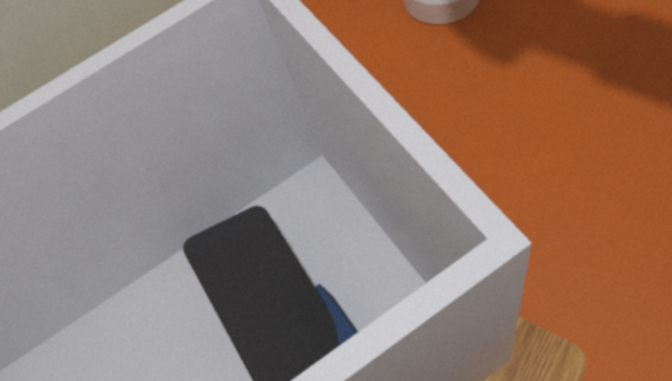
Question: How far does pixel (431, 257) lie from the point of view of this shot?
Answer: 43.0 cm

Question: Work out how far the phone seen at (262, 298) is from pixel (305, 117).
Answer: 15.9 cm

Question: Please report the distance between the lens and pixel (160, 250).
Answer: 55.6 cm

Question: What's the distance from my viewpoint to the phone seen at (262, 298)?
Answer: 47.7 cm

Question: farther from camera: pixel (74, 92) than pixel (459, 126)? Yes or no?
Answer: No

